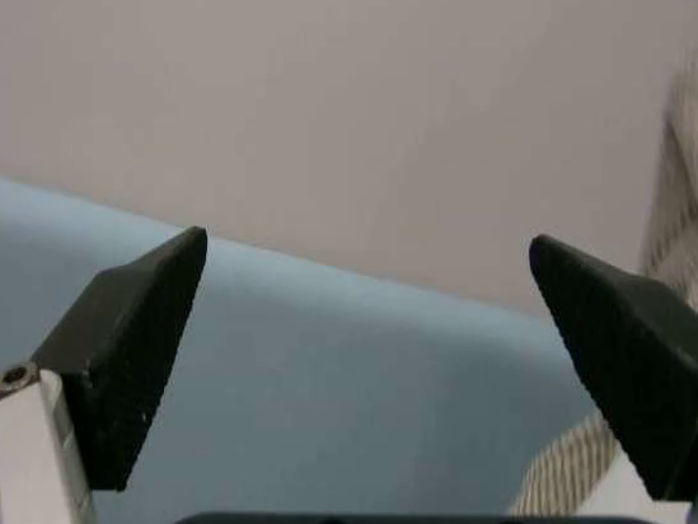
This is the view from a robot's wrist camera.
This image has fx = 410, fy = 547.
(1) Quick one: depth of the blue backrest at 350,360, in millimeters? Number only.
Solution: 587
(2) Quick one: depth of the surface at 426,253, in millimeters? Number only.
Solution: 686
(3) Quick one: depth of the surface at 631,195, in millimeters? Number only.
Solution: 683
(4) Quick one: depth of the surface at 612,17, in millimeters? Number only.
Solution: 636
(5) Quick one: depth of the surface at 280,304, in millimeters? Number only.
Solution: 575
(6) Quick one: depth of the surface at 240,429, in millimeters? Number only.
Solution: 586
